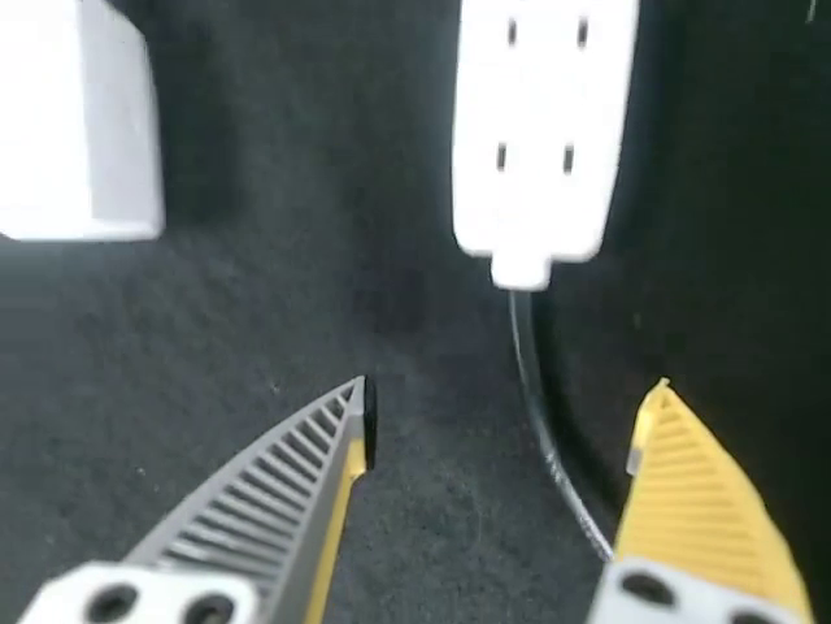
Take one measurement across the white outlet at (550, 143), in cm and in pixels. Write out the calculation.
Physical size ≈ 3.1 cm
Edge pixels: (452, 137), (619, 148)
Size in the image = √((619 - 452)² + (148 - 137)²) = 167 px
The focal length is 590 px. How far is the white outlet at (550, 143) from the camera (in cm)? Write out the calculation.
Depth = focal length · physical size / size in the image = 590 · 3.1 / 167 = 11.0 cm
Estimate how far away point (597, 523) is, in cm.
13.9
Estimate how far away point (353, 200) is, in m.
0.135
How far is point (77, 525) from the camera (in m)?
0.163
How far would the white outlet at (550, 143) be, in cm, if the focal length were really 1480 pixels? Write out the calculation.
Depth = focal length · physical size / size in the image = 1480 · 3.1 / 167 = 27.5 cm
